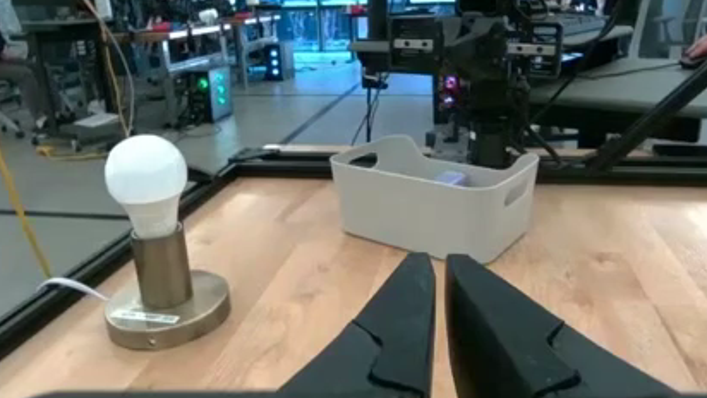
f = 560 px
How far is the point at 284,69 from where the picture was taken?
534.4 centimeters.
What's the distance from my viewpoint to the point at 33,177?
392.3 centimeters.
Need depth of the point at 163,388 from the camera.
38.9 centimeters.
